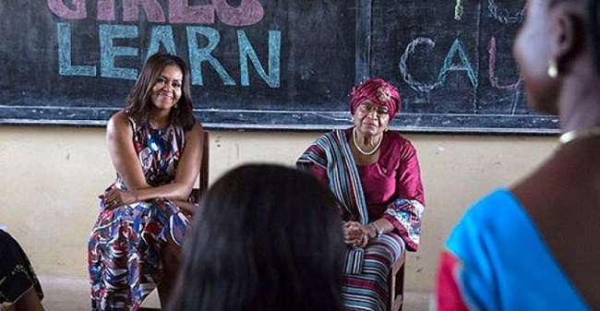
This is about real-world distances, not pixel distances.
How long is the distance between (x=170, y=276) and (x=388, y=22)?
54.0 inches

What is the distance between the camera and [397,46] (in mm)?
3646

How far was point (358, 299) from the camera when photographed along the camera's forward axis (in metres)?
2.99

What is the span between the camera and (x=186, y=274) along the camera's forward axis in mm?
1036

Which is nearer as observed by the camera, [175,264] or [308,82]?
[175,264]

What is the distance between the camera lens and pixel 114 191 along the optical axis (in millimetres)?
3205

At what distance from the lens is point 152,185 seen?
10.8 feet

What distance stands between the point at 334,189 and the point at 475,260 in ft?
8.11

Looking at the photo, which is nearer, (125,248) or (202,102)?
(125,248)

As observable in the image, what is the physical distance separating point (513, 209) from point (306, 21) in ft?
9.95

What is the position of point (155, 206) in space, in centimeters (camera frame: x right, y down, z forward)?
(-51, 18, 313)

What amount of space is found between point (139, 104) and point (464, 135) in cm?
135

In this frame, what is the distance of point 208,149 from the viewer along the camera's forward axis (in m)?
3.38

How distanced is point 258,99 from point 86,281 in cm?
116

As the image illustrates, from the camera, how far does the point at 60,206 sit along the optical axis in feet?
13.0

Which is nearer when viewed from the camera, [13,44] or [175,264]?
[175,264]

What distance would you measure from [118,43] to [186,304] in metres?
2.89

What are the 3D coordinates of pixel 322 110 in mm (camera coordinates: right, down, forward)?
(95, -191, 3715)

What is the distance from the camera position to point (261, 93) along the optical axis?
3.74 meters

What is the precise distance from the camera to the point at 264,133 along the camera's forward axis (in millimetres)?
3777

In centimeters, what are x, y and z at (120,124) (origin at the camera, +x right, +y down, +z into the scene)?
(-67, -12, 328)
